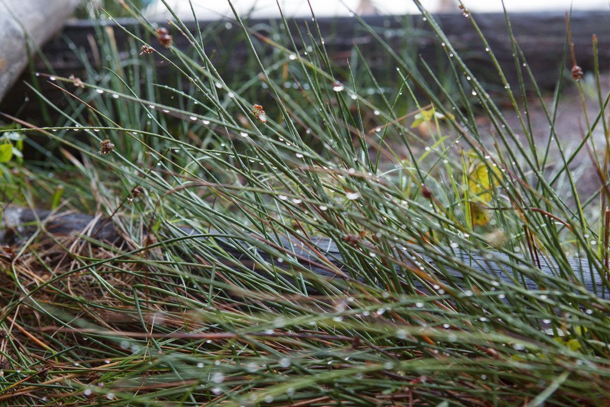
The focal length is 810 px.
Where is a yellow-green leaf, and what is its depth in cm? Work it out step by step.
Pixel: (482, 183)
Opposite edges: (480, 202), (484, 162)
Apparent span = √((484 − 480)² + (202 − 162)²) = 40 px
Actual span ≈ 4.7 cm
Depth = focal length × actual span ÷ apparent span = 810 × 4.7 ÷ 40 = 95.2 cm
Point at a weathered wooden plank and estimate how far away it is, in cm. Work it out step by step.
Pixel: (307, 257)
Opposite edges: (0, 223), (602, 283)
Apparent span = √((602 − 0)² + (283 − 223)²) = 605 px
Actual span ≈ 66.9 cm
Depth = focal length × actual span ÷ apparent span = 810 × 66.9 ÷ 605 = 89.6 cm
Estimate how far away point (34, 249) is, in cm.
99.8
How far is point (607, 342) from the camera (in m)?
0.664
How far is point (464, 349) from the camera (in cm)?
68.7
